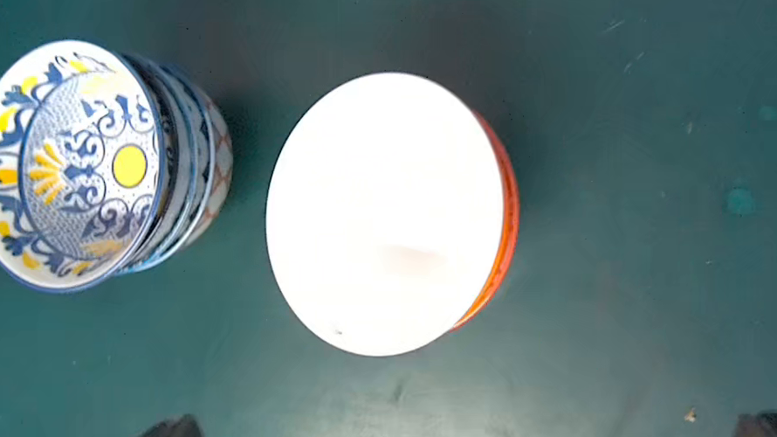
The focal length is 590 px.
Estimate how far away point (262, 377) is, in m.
0.368
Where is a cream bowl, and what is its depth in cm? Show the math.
Location: (385, 212)
Edges: (326, 94), (450, 330)
Apparent span = sqrt((450 - 326)^2 + (330 - 94)^2) = 267 px
Real span ≈ 11.0 cm
Depth = focal length * real span / apparent span = 590 * 11.0 / 267 = 24.3 cm
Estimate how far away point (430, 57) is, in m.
0.361
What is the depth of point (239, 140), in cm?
39.1
